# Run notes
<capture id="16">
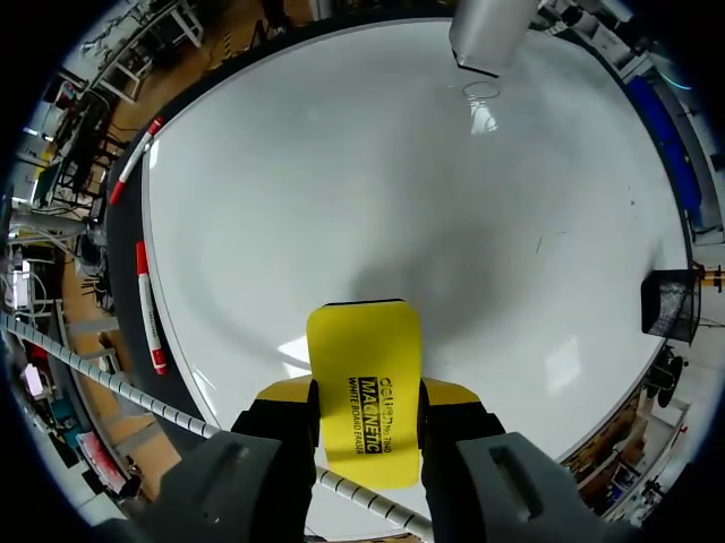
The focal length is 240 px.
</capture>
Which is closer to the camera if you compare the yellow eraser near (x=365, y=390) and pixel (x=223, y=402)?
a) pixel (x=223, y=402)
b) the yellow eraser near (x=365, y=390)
b
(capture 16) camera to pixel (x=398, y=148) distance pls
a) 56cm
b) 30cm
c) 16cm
c
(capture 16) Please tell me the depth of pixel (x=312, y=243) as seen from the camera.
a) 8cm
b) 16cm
b
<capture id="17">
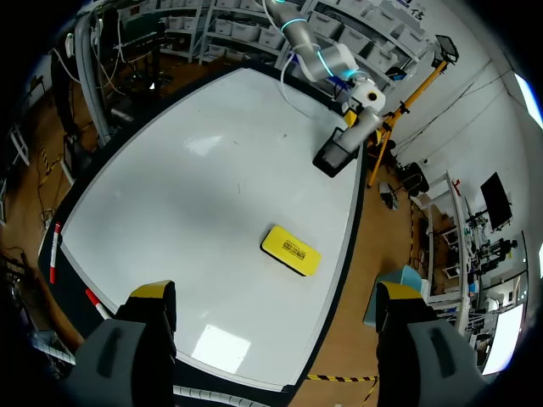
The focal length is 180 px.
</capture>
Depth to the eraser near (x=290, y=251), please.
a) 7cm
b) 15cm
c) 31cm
c
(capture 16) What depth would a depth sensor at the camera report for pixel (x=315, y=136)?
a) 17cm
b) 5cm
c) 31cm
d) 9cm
a
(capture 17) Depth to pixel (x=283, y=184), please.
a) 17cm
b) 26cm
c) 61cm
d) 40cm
d
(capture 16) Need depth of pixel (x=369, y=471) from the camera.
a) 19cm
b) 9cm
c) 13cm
b
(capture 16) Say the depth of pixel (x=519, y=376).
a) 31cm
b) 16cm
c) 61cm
b
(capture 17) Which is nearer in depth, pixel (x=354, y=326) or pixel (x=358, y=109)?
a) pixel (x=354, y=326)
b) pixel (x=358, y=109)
b
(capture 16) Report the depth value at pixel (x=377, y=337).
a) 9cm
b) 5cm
a
